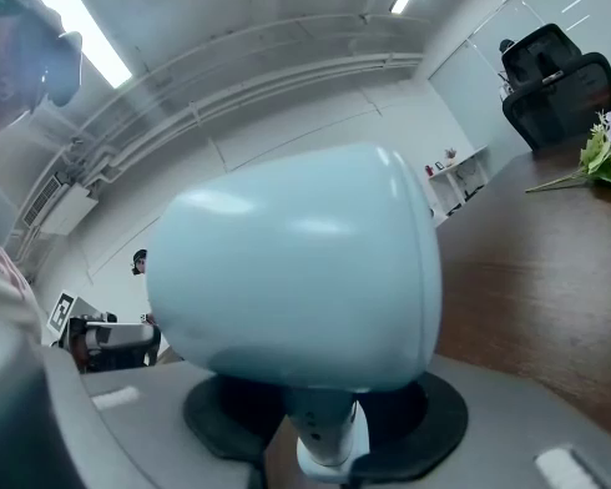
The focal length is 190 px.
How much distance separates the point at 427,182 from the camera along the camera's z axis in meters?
2.562

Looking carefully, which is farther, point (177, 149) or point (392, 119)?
point (392, 119)

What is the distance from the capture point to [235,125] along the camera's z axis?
2.309 meters

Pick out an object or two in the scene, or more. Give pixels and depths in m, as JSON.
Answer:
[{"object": "fan", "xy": [303, 266], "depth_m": 0.047}]

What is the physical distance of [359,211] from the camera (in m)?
0.047

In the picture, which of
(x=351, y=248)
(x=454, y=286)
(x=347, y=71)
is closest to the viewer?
(x=351, y=248)

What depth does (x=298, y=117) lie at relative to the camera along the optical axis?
94.76 inches

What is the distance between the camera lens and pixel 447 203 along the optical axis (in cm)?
258.5

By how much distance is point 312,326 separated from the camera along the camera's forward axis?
0.046 m

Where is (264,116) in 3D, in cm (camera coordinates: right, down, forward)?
(-60.2, -178.8, 236.0)

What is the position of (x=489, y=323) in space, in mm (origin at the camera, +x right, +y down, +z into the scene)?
(186, 82, 132)

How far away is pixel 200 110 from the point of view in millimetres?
1789

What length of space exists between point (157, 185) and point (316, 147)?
2.204m

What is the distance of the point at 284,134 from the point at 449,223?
2526 millimetres

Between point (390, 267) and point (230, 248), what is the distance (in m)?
0.043

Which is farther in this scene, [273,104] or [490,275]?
[273,104]

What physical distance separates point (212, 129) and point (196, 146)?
1.074ft

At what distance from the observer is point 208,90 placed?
215.7 centimetres
